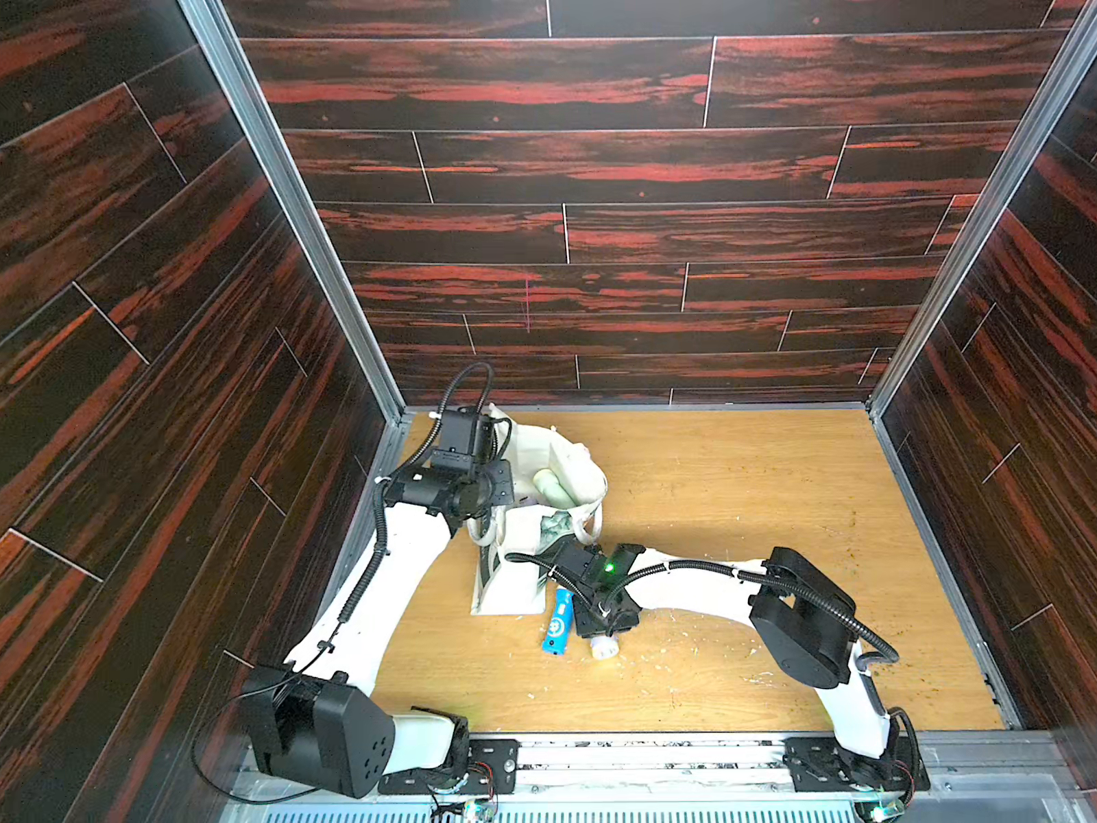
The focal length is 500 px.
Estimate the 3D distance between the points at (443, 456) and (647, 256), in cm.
56.9
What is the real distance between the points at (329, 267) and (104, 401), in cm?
48.6
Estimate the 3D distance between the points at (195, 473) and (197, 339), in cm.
17.8
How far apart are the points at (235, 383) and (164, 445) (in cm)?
15.4
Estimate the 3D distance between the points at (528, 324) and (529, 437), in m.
0.31
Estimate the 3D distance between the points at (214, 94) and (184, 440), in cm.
49.8
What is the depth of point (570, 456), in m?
0.87
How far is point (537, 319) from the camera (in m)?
1.04
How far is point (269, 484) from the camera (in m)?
0.81
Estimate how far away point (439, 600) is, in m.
0.89
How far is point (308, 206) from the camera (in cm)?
87.3
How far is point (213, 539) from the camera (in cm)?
70.4
